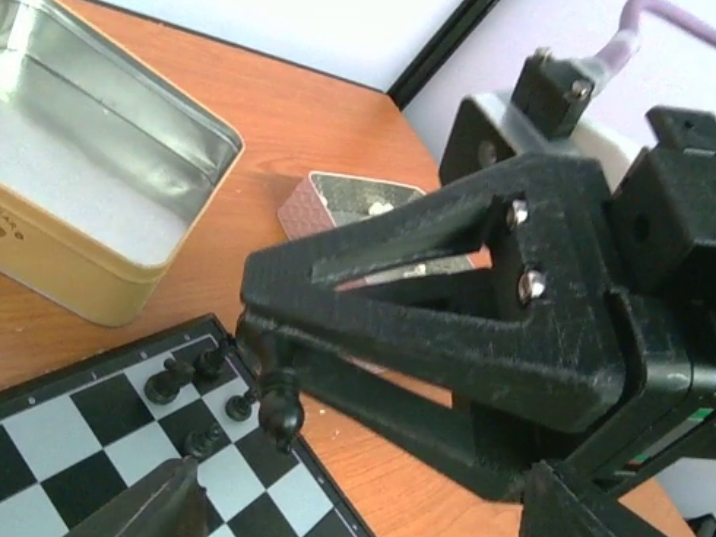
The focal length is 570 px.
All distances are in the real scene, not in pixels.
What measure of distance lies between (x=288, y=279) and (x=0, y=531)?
188 mm

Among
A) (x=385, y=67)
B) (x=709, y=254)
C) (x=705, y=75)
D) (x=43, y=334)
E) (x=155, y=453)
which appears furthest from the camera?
(x=385, y=67)

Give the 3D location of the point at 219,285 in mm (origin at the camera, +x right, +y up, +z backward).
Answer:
(-99, -12, -408)

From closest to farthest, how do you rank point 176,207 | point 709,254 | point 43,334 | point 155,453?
point 709,254 < point 155,453 < point 43,334 < point 176,207

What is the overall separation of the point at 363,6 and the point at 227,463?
2.103 feet

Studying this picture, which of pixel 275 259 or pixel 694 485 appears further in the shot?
pixel 694 485

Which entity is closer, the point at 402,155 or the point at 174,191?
the point at 174,191

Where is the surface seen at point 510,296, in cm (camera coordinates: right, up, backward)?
(3.4, -0.6, -12.6)

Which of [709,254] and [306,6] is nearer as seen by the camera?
[709,254]

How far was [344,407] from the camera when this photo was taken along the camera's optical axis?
0.461 feet

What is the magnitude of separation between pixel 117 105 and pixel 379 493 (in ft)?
1.127

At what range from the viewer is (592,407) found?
0.341 ft

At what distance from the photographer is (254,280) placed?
0.128 metres

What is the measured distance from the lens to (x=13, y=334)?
292 mm

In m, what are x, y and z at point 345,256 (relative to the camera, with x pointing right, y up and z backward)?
(-0.003, 0.003, -0.132)

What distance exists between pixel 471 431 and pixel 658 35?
0.734m

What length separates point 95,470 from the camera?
258mm

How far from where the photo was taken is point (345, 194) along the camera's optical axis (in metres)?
0.545

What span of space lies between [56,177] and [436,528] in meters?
0.349

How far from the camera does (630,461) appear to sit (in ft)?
0.403

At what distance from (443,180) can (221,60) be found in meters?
0.481

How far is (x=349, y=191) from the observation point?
0.548 meters

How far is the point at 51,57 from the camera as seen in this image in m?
0.420
